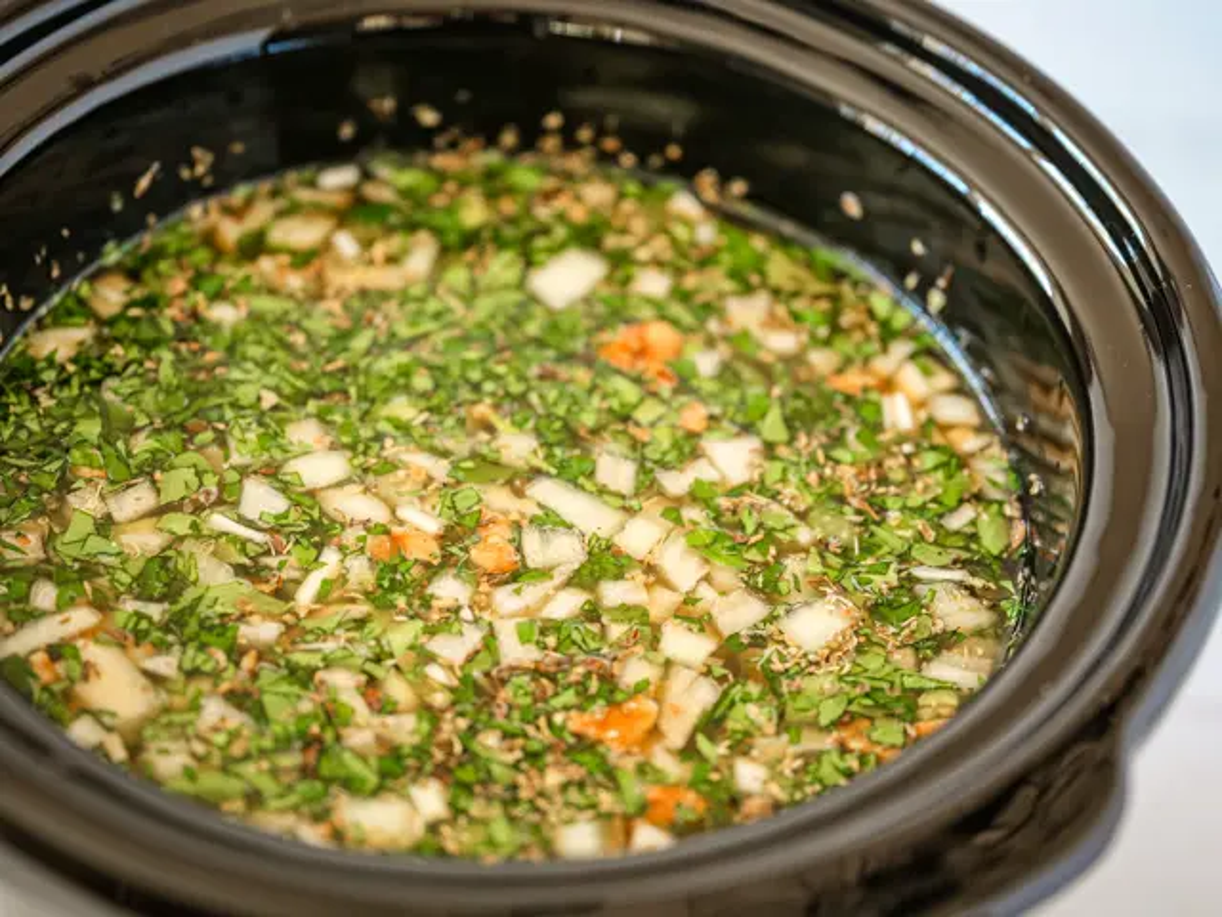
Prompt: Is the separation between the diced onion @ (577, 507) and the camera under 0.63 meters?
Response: Yes

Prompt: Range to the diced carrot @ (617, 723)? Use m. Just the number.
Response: 0.462

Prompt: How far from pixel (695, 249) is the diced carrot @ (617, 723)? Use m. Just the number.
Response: 0.146

